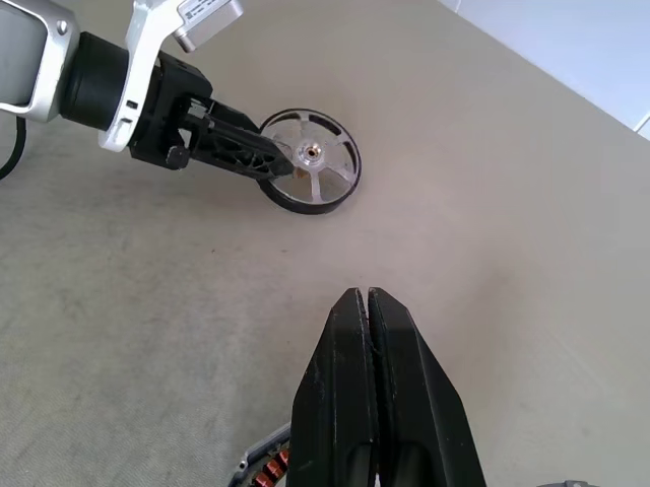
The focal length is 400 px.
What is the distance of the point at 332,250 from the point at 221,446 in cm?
14.0

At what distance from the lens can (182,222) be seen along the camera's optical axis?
269 millimetres

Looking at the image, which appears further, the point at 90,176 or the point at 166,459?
the point at 90,176

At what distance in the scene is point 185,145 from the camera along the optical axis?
0.266 m

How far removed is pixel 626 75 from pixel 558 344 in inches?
16.72

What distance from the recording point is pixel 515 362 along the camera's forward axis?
237 millimetres

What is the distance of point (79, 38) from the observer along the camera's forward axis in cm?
19.3

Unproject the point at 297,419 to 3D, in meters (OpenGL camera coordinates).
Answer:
(-0.004, -0.029, -0.065)

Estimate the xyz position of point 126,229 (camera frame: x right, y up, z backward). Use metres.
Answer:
(-0.125, 0.008, -0.257)

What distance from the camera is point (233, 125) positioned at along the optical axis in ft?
0.811

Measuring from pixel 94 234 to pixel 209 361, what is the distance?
0.381 ft

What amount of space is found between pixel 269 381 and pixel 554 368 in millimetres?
169

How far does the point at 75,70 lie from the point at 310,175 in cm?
15.9

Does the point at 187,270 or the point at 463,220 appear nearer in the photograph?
the point at 187,270

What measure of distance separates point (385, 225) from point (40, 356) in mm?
227

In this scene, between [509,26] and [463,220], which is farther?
[509,26]

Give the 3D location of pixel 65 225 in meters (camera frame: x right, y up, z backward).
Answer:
(-0.162, 0.010, -0.252)

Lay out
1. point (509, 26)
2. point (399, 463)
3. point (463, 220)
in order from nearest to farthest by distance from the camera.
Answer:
1. point (399, 463)
2. point (463, 220)
3. point (509, 26)

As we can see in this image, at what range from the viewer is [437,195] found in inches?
13.39

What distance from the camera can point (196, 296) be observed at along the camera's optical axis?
0.233 meters

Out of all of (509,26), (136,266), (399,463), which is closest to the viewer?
(399,463)

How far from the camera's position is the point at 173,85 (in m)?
0.219

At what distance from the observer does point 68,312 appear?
0.213m
